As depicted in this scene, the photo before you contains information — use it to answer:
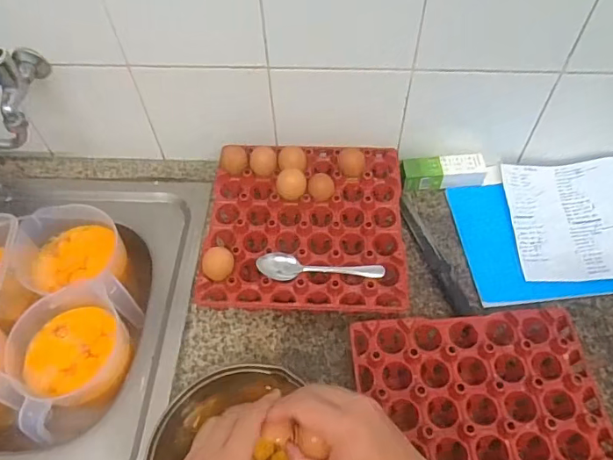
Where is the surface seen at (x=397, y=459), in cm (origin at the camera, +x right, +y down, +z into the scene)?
(7.9, 19.8, 42.8)

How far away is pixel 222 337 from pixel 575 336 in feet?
1.534

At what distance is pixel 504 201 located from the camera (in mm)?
786

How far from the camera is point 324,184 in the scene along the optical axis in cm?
75.4

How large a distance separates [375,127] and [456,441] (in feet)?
1.550

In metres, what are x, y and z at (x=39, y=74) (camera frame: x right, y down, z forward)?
(-0.391, -0.228, 0.725)

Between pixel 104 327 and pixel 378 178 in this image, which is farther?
pixel 378 178

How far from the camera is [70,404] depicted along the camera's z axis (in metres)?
0.655

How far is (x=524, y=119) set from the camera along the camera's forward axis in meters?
0.751

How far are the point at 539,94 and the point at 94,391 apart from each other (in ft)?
2.447

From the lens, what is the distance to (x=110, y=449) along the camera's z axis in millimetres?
641

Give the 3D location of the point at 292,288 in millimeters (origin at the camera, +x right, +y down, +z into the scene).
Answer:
(-20, 80, 679)

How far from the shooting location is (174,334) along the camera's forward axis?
2.293ft

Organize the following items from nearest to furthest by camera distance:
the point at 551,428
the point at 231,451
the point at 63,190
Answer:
the point at 231,451 → the point at 551,428 → the point at 63,190

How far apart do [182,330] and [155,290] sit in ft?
0.306

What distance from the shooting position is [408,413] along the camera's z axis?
63.0 centimetres

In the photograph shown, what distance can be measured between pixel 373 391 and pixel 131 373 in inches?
13.28

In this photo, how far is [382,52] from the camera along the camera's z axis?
2.291 feet

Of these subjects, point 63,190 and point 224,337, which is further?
point 63,190

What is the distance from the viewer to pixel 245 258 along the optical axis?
2.313ft

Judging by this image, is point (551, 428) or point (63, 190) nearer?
point (551, 428)

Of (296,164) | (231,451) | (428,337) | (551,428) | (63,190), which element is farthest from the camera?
(63,190)

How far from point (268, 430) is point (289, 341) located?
231mm
